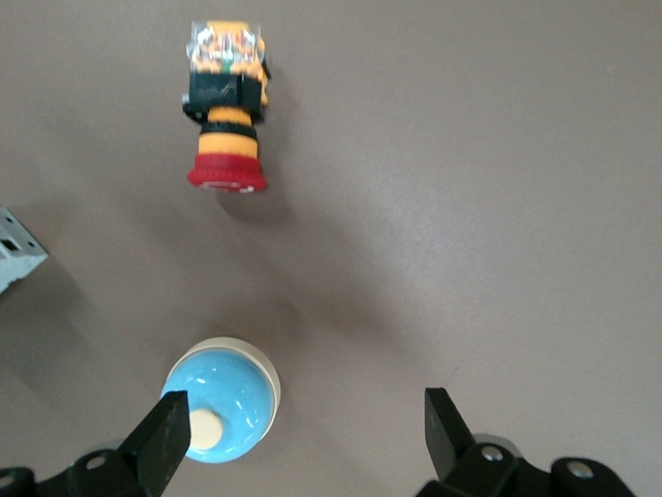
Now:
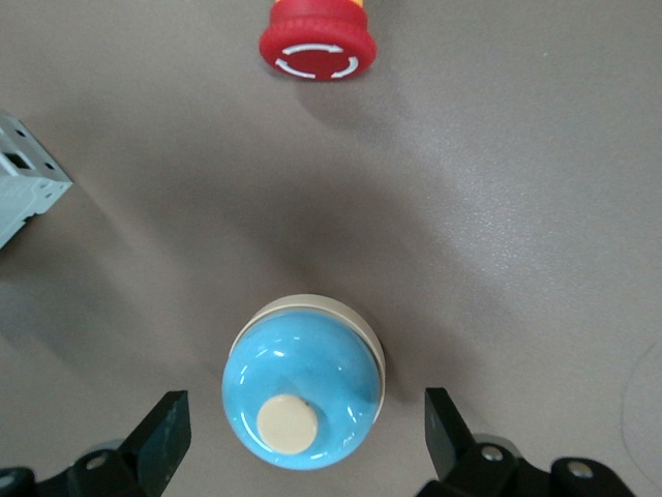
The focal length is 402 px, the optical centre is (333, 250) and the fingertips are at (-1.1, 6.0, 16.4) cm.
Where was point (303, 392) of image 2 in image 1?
[214, 407]
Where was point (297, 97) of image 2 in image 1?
[217, 202]
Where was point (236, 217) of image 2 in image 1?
[172, 283]
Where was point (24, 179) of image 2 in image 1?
[14, 259]
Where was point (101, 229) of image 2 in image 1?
[70, 289]
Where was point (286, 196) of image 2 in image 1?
[208, 267]
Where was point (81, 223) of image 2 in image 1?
[53, 285]
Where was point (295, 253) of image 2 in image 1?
[215, 307]
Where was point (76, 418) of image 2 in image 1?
[42, 435]
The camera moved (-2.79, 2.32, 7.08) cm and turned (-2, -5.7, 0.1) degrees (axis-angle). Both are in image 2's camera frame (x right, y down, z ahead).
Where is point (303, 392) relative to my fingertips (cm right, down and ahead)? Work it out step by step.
Match in image 1: (214, 407)
Lens distortion: small
Without the rotation = (214, 407) rotated by (2, 5.7, -0.1) degrees = (258, 388)
Shift in x = 258 − 303 = -45 px
Pixels from centre = 258 − 333 = -75 px
Depth = (focal length × move right − pixels from centre × move ahead) ÷ shift = (402 × (-2.79) − (-75) × 7.08) ÷ (-45) = (-1121.58 − (-531)) ÷ (-45) = -590.58 ÷ (-45) = 13.1 cm
Right of the camera = (x − centre x) × depth ÷ focal length = (303 − 333) × 13.1 ÷ 402 = -1.0 cm
Down from the camera = (y − centre y) × depth ÷ focal length = (392 − 250) × 13.1 ÷ 402 = 4.6 cm
Offset = (right, down, depth) − fingertips = (-1.0, 4.6, 13.1) − (-1.1, 6.0, 16.4) = (0.1, -1.4, -3.3) cm
Between the fingers? maybe
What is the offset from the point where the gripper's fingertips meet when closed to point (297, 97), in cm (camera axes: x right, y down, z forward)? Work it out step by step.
Match in image 1: (217, 202)
Lens distortion: small
Without the rotation = (217, 202) rotated by (2, 5.7, -0.1) degrees = (259, 189)
Shift in y = 189 − 97 = 92 px
Pixels from centre = 189 − 250 = -61 px
Depth = (focal length × move down − pixels from centre × move ahead) ÷ shift = (402 × 2.32 − (-61) × 7.08) ÷ 92 = (932.64 − (-431.88)) ÷ 92 = 1364.52 ÷ 92 = 14.8 cm
Right of the camera = (x − centre x) × depth ÷ focal length = (297 − 333) × 14.8 ÷ 402 = -1.3 cm
Down from the camera = (y − centre y) × depth ÷ focal length = (97 − 250) × 14.8 ÷ 402 = -5.6 cm
Offset = (right, down, depth) − fingertips = (-1.3, -5.6, 14.8) − (-1.1, 6.0, 16.4) = (-0.2, -11.6, -1.6) cm
Between the fingers? no
